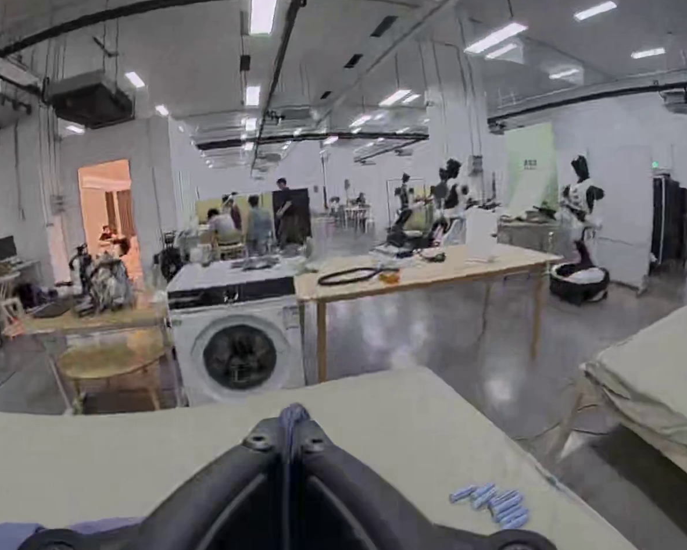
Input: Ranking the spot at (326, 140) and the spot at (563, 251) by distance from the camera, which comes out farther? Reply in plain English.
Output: Comparing the spot at (563, 251) and the spot at (326, 140), the more distant object is the spot at (326, 140).
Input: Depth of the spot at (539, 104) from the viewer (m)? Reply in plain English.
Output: From the lens, the spot at (539, 104) is about 7.93 m away.
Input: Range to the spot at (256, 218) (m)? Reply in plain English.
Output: The spot at (256, 218) appears at a camera distance of 6.29 m.
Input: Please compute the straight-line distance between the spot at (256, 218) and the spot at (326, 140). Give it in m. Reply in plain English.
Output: A straight line from the spot at (256, 218) to the spot at (326, 140) would be 3.20 m long.
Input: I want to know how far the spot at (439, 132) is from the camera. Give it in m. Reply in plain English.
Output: The distance from the camera to the spot at (439, 132) is 6.28 m.
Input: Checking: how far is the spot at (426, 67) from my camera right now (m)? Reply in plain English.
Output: The picture puts the spot at (426, 67) at a depth of 5.99 m.
